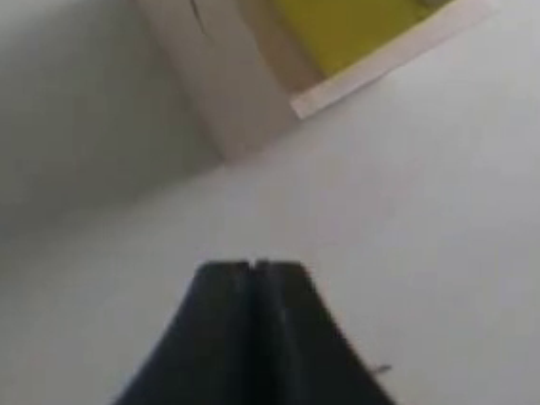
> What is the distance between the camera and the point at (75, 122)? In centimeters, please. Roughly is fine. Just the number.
32
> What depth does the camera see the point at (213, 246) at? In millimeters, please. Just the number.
334
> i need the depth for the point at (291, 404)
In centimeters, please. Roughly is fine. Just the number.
9
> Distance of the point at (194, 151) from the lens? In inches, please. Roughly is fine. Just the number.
13
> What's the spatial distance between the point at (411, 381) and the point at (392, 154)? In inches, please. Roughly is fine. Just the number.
3
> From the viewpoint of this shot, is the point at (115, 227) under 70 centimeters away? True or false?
true
